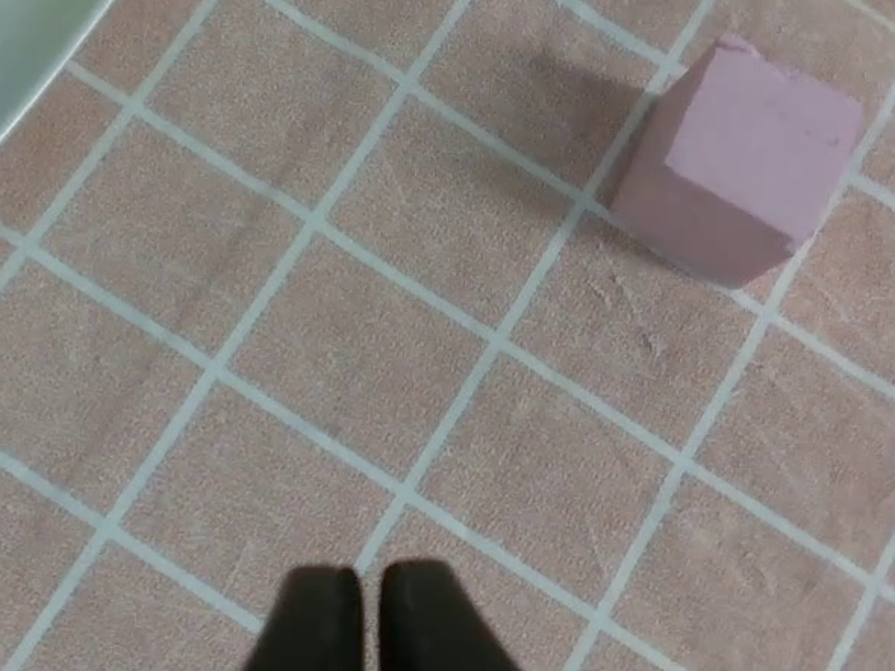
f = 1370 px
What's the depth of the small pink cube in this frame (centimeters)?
28.5 cm

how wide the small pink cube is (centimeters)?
4.4 cm

